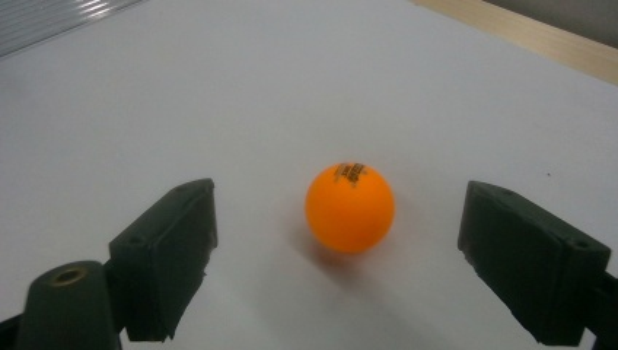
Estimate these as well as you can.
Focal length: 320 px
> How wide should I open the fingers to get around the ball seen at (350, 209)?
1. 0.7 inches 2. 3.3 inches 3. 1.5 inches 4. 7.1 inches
3. 1.5 inches
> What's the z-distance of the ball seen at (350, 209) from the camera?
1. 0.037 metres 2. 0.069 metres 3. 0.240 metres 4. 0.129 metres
4. 0.129 metres
